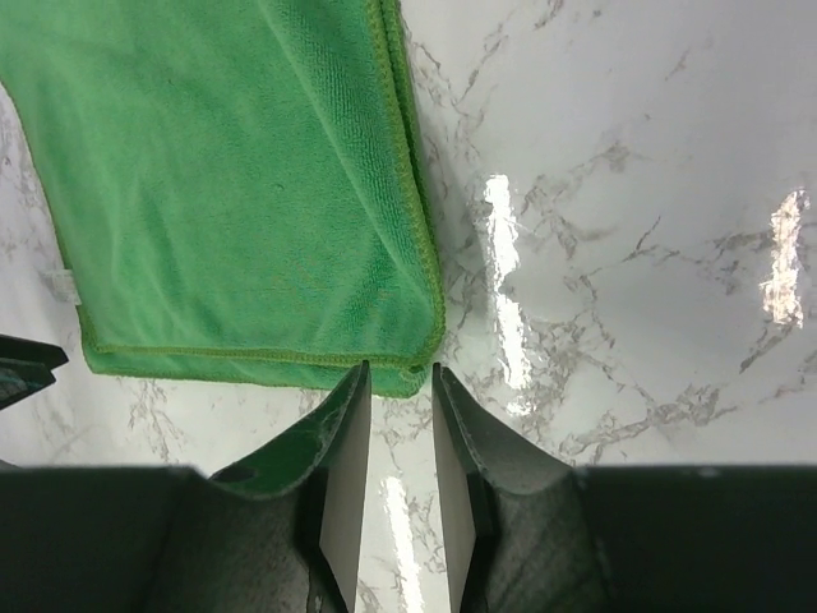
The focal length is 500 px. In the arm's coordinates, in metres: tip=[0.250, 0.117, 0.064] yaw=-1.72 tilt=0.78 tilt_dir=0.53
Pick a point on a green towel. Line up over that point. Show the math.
Green towel: pixel (225, 147)
Where the gripper would land: (475, 326)
Gap right in the image ≈ -0.123 m
Gap up in the image ≈ 0.069 m
Image right, in the arm's axes = (cos(yaw), sin(yaw)) = (cos(-1.72), sin(-1.72)) = (-0.149, -0.989)
Image up, in the arm's axes = (-sin(yaw), cos(yaw)) = (0.989, -0.149)
Move = gap right × image right + gap up × image up = -0.123 × (-0.149, -0.989) + 0.069 × (0.989, -0.149) = (0.087, 0.111) m
New position = tip + move = (0.250, 0.117) + (0.087, 0.111) = (0.337, 0.228) m
Length of the move = √(0.087² + 0.111²) = 0.141 m
Lined up before the move (within 0.02 m)? 0.141 ≥ 0.02, so no
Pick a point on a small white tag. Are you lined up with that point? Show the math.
Small white tag: pixel (67, 287)
Where the gripper would land: (475, 326)
Gap right in the image ≈ -0.321 m
Gap up in the image ≈ -0.025 m (measured parallel to the ground, though from here the point appears above the landing spot)
Image right, in the arm's axes = (cos(yaw), sin(yaw)) = (cos(-1.72), sin(-1.72)) = (-0.149, -0.989)
Image up, in the arm's axes = (-sin(yaw), cos(yaw)) = (0.989, -0.149)
Move = gap right × image right + gap up × image up = -0.321 × (-0.149, -0.989) + (-0.025) × (0.989, -0.149) = (0.023, 0.321) m
New position = tip + move = (0.250, 0.117) + (0.023, 0.321) = (0.273, 0.438) m
Length of the move = √(0.023² + 0.321²) = 0.322 m
Lined up (within 0.02 m)? 0.322 ≥ 0.02, so no
